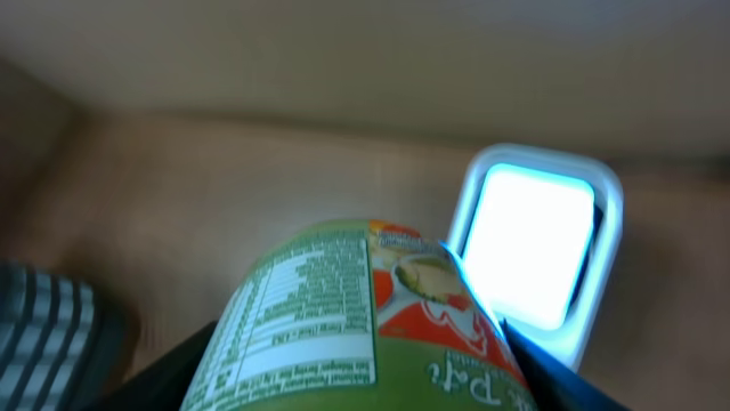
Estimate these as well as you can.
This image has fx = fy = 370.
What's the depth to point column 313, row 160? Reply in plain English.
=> Approximately 16.2 in.
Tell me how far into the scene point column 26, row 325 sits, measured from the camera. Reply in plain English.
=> Point column 26, row 325 sits about 12.8 in away.
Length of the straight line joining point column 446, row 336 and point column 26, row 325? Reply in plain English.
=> Somewhere around 16.4 in.
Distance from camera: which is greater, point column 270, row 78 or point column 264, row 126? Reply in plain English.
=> It's point column 264, row 126.
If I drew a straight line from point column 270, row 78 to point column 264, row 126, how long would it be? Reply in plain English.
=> 3.8 in
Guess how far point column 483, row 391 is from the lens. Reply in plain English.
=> The depth is 2.3 in.
